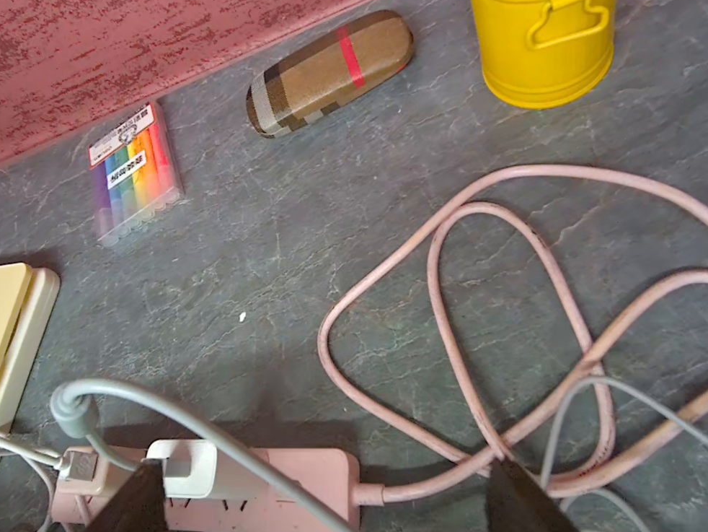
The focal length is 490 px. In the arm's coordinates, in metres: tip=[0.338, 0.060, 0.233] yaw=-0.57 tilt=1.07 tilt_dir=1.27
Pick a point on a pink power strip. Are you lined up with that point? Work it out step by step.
Pink power strip: pixel (324, 471)
Where the gripper would land, going straight down: (493, 523)
Offset right in the image ≈ -0.088 m
Offset up in the image ≈ 0.024 m
Image right, in the arm's axes = (cos(yaw), sin(yaw)) = (cos(-0.57), sin(-0.57)) = (0.842, -0.540)
Image up, in the arm's axes = (-sin(yaw), cos(yaw)) = (0.540, 0.842)
Move = offset right * image right + offset up * image up = -0.088 * (0.842, -0.540) + 0.024 * (0.540, 0.842) = (-0.061, 0.068) m
Target = tip + move = (0.338, 0.060) + (-0.061, 0.068) = (0.277, 0.128) m
Distance to move = sqrt((-0.061)^2 + 0.068^2) = 0.091 m
Lined up (within 0.02 m)? 0.091 >= 0.02, so no
